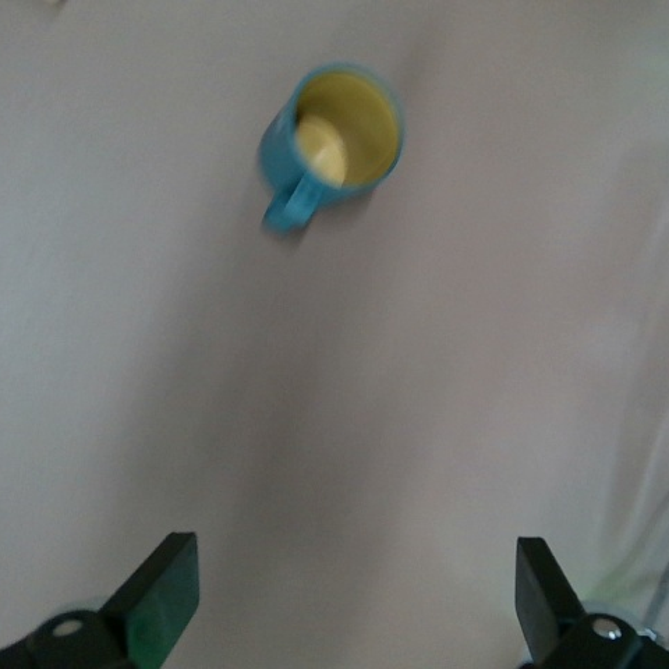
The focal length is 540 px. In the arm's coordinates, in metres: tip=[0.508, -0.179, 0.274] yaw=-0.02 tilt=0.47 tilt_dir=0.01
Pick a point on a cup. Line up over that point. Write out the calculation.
Cup: at (335, 137)
Where the gripper would land: (214, 399)
Gap right in the picture ≈ 0.100 m
Gap up in the picture ≈ 0.206 m
Picture right, in the arm's axes = (cos(yaw), sin(yaw)) = (cos(-0.02), sin(-0.02)) = (1.000, -0.020)
Picture up, in the arm's axes = (-sin(yaw), cos(yaw)) = (0.020, 1.000)
Move = gap right · picture right + gap up · picture up = 0.100 · (1.000, -0.020) + 0.206 · (0.020, 1.000) = (0.104, 0.204) m
Target = tip + move = (0.508, -0.179) + (0.104, 0.204) = (0.612, 0.025) m
Distance to move = √(0.104² + 0.204²) = 0.229 m
Already lined up (within 0.02 m)? 0.229 ≥ 0.02, so no
